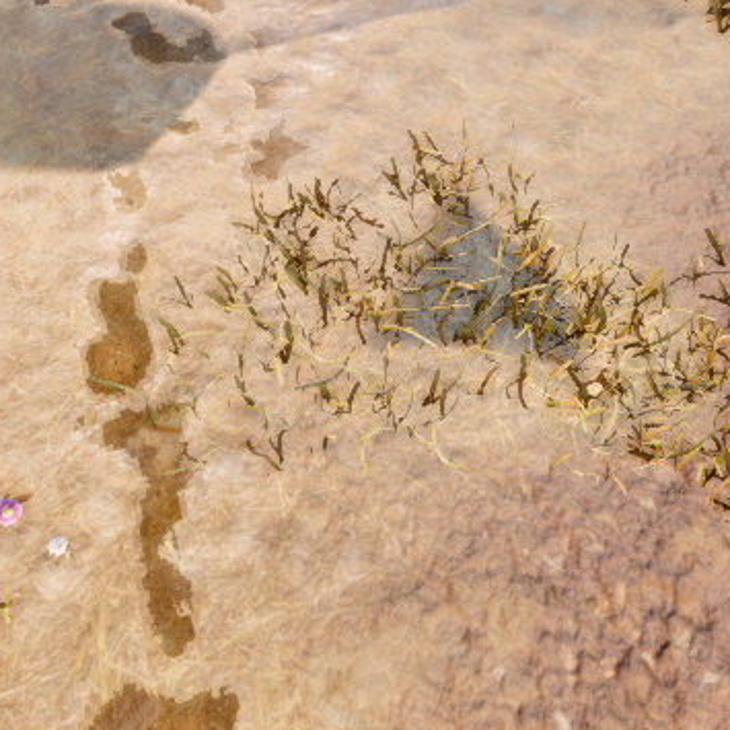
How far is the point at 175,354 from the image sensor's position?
12.6 feet

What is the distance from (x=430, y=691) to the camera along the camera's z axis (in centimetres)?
317

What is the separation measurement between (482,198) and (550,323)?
1.25 meters

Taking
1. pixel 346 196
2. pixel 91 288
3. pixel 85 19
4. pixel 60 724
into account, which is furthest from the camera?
pixel 85 19

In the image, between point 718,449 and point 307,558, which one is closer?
point 307,558

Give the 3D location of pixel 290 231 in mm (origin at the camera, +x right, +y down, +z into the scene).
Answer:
(-475, -849, 4056)

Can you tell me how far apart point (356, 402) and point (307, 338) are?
52cm

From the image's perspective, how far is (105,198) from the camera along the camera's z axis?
178 inches

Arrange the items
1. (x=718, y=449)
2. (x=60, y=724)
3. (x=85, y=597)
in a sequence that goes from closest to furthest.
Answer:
1. (x=60, y=724)
2. (x=85, y=597)
3. (x=718, y=449)

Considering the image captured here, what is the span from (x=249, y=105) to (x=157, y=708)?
164 inches

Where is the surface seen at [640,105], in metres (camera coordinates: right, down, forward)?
(2.16, -2.07, 5.25)

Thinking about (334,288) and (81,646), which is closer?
(81,646)

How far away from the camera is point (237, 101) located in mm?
5090

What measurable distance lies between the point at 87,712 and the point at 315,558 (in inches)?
48.3

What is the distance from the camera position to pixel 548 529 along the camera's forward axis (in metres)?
3.57

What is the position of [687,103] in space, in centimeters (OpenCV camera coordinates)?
(253, -208, 525)

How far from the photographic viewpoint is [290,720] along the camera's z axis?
3.02m

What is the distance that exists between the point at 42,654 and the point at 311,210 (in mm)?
3033

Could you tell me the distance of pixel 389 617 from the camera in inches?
130

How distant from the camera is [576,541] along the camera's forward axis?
11.7 ft

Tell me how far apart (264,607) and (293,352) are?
4.37 feet

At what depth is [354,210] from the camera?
419 cm
